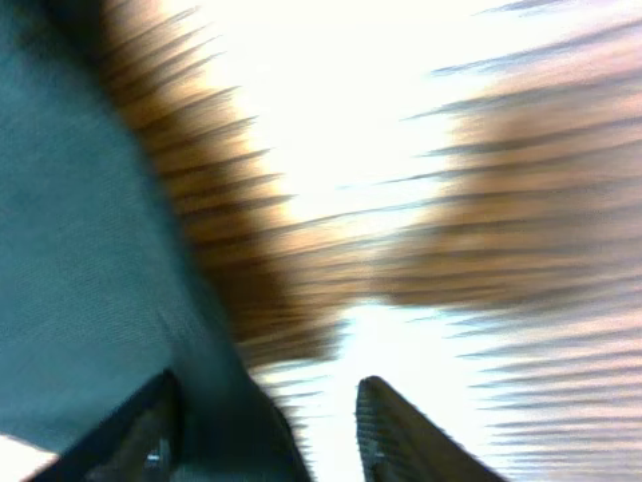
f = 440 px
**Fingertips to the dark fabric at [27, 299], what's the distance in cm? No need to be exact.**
8 cm away.

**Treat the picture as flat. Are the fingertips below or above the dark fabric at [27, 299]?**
The fingertips appear below the dark fabric at [27, 299] in the picture.

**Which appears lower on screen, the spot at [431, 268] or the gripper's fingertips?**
In the camera image, the gripper's fingertips appear lower than the spot at [431, 268].

